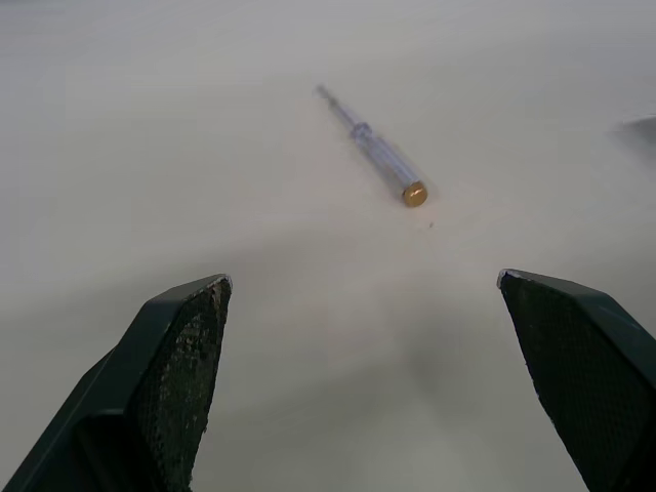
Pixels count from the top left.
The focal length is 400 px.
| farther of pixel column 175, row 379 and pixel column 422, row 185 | Pixel column 422, row 185 |
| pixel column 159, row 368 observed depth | 6.3 cm |
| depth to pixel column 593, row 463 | 6.9 cm |
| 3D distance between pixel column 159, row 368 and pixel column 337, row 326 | 8.5 cm |
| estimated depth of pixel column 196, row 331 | 7.9 cm |
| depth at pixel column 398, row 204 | 18.8 cm |
